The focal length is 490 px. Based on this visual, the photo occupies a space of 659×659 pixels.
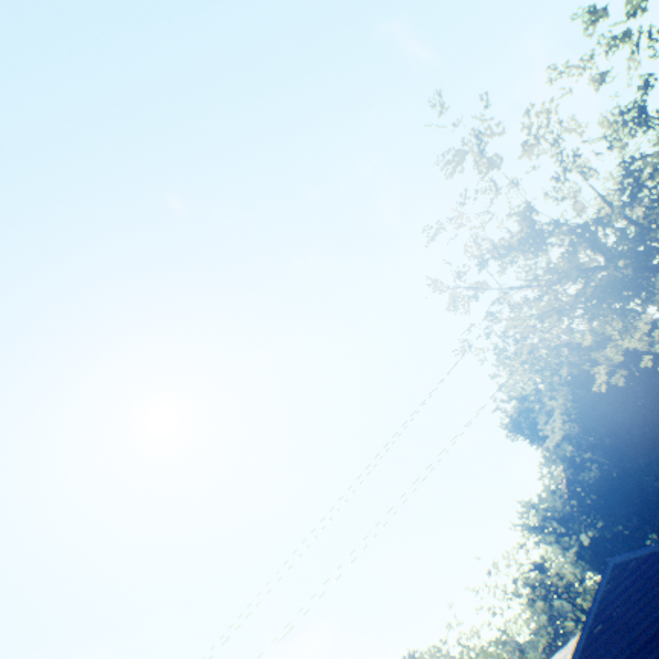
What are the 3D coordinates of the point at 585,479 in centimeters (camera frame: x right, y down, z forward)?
(2053, 1195, 3729)

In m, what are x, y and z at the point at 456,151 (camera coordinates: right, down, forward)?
(4.78, -6.56, 17.68)

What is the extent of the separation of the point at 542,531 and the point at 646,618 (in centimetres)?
2409

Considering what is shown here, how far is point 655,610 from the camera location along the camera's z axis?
1522 centimetres

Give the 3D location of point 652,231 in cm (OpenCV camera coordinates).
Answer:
(1074, -327, 1535)

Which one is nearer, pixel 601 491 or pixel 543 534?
pixel 601 491

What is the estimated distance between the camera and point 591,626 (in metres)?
16.4

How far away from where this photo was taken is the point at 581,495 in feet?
119

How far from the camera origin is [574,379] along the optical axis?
129ft

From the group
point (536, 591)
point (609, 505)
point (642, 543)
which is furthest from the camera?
point (536, 591)

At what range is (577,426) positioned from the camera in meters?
33.8

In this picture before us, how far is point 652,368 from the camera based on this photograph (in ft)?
129

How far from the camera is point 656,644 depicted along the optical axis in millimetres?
18619

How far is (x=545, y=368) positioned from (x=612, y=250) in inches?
934

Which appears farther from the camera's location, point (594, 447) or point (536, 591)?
point (536, 591)

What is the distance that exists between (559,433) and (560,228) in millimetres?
22920

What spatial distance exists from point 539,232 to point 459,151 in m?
4.14

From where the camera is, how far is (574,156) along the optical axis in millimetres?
15364

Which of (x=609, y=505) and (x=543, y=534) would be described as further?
(x=543, y=534)

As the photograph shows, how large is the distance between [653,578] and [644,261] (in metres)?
11.3

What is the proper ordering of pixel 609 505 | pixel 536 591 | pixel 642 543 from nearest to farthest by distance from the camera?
pixel 609 505 < pixel 642 543 < pixel 536 591

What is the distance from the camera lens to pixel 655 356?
122 feet

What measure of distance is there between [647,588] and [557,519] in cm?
2303
